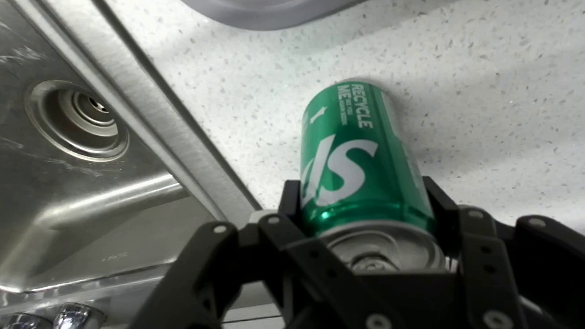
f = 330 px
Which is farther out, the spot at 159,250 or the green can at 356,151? the spot at 159,250
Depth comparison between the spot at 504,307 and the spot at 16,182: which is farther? The spot at 16,182, I'd say.
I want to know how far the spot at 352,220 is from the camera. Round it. The spot at 352,220 sits about 13cm away.
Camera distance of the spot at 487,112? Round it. Somewhere near 20cm.
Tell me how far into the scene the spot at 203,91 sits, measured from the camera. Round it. It's 20cm away.
